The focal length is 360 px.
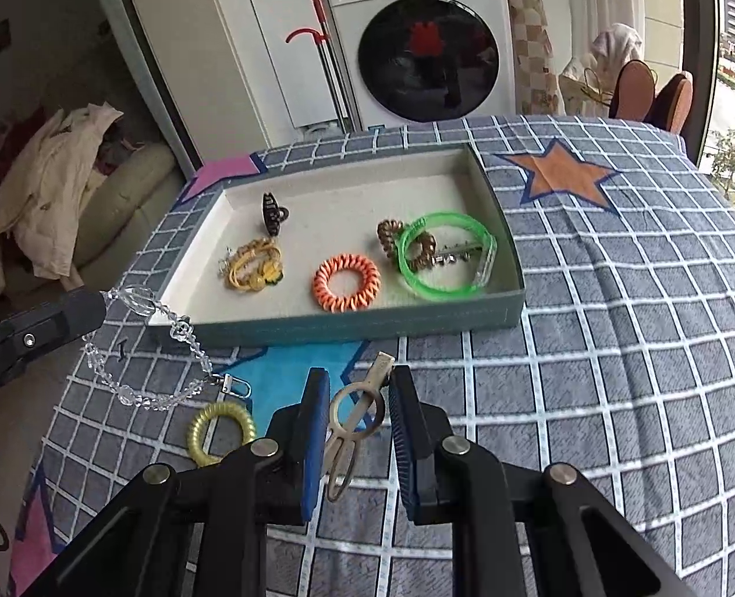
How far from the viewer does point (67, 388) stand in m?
0.271

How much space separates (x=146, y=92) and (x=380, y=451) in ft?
4.063

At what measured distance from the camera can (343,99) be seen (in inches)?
39.18

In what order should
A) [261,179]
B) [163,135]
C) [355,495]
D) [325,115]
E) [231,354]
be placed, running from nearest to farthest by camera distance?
[355,495], [231,354], [261,179], [163,135], [325,115]

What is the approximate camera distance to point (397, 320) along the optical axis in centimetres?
22.6

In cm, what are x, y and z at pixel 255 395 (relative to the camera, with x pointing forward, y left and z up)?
(23.5, 7.8, -6.8)

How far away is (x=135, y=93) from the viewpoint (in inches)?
35.34

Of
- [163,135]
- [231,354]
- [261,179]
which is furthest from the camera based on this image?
[163,135]

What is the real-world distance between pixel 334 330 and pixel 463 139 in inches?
12.66

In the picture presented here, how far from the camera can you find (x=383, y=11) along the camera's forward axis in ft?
2.932

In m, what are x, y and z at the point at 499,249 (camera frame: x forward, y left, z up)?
(0.258, -0.100, 0.037)

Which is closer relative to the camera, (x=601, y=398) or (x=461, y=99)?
(x=601, y=398)

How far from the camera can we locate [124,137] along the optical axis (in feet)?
3.166

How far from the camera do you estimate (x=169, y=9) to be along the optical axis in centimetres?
64.3

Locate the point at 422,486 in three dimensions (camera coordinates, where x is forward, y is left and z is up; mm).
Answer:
(71, -12, -42)

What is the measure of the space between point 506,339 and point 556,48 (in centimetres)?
138.6

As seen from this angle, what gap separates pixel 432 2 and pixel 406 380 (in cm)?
124.8

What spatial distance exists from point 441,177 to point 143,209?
0.930 metres

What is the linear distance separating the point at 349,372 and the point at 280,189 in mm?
246

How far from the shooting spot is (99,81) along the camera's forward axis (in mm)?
967

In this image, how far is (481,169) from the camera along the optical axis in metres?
0.301

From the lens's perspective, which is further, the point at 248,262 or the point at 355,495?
the point at 248,262

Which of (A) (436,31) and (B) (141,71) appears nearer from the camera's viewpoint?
(B) (141,71)
